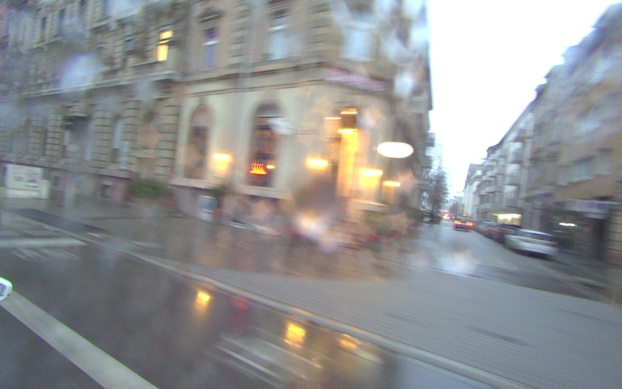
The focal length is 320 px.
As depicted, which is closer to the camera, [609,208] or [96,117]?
[609,208]

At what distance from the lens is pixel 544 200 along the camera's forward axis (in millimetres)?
29618

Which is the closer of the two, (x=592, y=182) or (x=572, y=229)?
(x=592, y=182)

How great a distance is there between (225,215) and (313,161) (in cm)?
437

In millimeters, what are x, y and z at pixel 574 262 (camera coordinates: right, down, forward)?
(14199, 3077, 17310)

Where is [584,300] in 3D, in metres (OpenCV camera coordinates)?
(6.86, 2.36, 8.06)

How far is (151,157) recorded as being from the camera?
17.0m

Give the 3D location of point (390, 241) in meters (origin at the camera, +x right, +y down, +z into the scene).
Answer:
(3.36, 1.60, 13.80)

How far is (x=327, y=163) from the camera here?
44.8 feet

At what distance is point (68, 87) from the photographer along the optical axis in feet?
68.5

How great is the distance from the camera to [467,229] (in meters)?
39.4

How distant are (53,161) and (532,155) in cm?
4415

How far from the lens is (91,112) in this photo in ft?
66.9

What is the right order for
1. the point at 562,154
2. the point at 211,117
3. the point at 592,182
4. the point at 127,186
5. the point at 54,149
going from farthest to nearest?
the point at 562,154 > the point at 54,149 > the point at 592,182 > the point at 127,186 > the point at 211,117

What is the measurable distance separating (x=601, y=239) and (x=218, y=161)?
903 inches

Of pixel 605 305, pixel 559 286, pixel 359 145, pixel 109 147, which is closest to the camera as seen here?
pixel 605 305

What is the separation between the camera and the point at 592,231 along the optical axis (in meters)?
19.9

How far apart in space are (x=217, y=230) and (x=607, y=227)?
2241cm

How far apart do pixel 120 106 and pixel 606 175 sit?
2879 cm

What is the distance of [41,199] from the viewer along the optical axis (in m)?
15.4

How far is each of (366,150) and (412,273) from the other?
511 cm

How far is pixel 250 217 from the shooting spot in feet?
43.0

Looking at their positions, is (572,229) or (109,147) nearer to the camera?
(109,147)
